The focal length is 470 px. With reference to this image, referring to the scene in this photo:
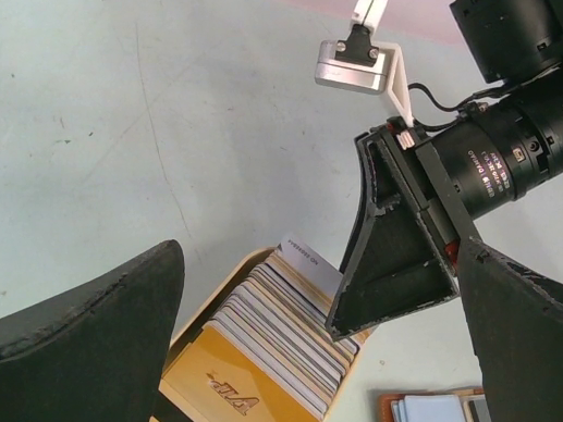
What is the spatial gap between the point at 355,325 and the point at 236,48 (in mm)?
349

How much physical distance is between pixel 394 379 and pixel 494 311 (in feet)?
0.903

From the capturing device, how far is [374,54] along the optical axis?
0.818ft

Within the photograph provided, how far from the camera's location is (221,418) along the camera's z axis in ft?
0.927

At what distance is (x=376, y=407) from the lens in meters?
0.344

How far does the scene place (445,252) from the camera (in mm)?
242

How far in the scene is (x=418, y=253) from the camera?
25.7cm

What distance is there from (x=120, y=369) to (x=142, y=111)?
1.091 ft

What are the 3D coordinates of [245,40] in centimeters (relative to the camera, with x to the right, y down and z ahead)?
(-3.9, -18.9, 51.8)

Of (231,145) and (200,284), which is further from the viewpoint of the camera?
(231,145)

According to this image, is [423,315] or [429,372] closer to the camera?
[429,372]

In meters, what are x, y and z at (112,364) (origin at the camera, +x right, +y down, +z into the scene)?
(-0.036, 0.033, 0.105)

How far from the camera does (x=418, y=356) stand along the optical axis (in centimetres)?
38.5

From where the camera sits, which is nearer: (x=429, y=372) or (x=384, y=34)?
(x=429, y=372)

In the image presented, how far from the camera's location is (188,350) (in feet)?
0.913

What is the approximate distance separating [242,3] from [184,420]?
45.9cm

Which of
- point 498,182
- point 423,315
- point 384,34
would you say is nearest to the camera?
point 498,182

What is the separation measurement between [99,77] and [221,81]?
11.4 cm

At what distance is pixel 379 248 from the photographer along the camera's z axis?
25.9 centimetres

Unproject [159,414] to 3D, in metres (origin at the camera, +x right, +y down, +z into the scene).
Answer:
(-0.069, 0.117, 0.278)

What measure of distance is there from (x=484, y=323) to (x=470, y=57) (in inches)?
29.09

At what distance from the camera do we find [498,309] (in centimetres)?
11.1

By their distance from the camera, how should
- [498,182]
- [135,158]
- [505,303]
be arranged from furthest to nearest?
[135,158], [498,182], [505,303]
